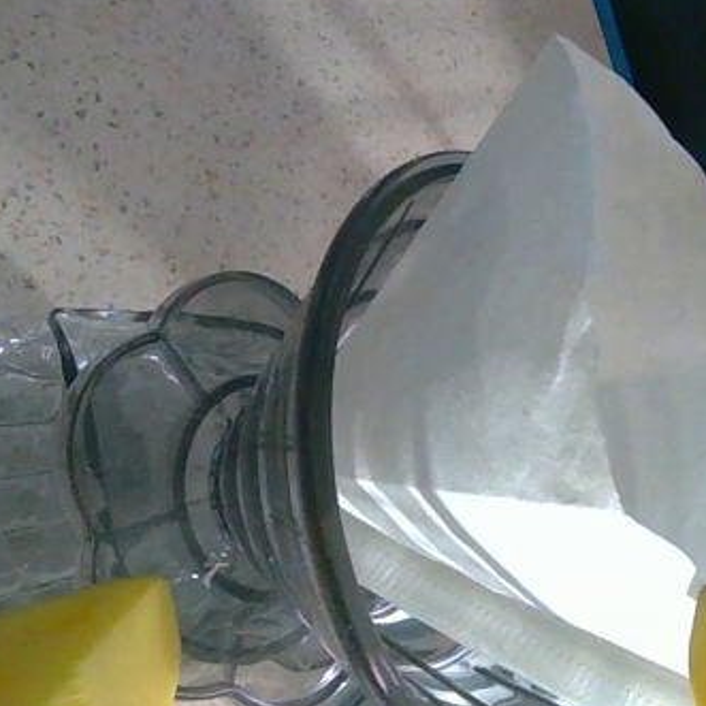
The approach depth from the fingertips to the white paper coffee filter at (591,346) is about 1 inch.
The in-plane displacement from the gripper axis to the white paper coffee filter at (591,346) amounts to 0.020 m to the right and 0.021 m up.
